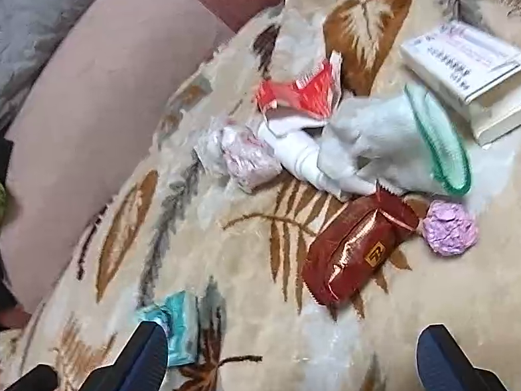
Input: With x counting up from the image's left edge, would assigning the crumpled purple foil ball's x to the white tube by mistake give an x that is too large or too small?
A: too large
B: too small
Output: A
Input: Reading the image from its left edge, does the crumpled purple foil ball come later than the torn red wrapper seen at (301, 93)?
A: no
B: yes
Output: B
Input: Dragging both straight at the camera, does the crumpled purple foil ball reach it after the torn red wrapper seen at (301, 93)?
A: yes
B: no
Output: B
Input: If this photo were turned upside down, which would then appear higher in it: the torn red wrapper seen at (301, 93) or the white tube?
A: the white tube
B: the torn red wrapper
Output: A
